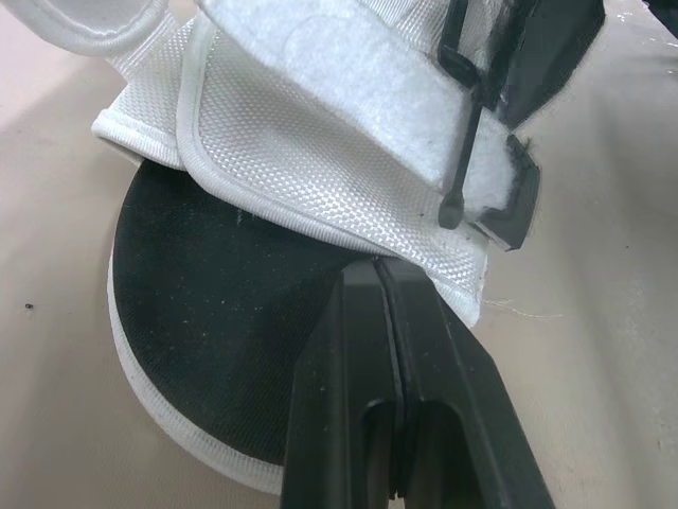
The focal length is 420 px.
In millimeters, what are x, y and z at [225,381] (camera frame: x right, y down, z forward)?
(-24, 26, 86)

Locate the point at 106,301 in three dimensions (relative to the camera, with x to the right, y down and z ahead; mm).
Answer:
(-60, 12, 106)

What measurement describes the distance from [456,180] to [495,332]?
0.045m

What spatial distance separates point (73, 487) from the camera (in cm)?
8.2

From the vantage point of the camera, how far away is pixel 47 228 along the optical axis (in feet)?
0.413

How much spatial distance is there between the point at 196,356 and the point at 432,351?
0.053 metres

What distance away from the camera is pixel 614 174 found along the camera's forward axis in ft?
0.537

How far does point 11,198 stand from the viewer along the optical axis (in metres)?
0.133

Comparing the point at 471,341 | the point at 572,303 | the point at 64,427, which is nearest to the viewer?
the point at 471,341

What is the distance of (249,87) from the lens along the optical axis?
0.101 meters

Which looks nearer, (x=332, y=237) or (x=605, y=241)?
(x=332, y=237)

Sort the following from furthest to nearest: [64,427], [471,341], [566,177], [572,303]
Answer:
[566,177] > [572,303] > [64,427] > [471,341]

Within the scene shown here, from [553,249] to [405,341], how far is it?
0.094m

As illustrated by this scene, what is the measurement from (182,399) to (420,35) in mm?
99

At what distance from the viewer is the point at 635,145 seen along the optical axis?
0.179 metres

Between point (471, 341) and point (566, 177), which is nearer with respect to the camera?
point (471, 341)

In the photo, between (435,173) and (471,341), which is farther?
(435,173)

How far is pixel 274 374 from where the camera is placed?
0.285 ft

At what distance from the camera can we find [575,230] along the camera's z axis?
0.141 meters

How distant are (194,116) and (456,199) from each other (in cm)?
6.5

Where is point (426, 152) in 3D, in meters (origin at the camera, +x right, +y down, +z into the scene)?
(0.018, -0.022, 0.088)

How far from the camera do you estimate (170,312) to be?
0.309 ft

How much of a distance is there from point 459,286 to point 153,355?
7.3 cm
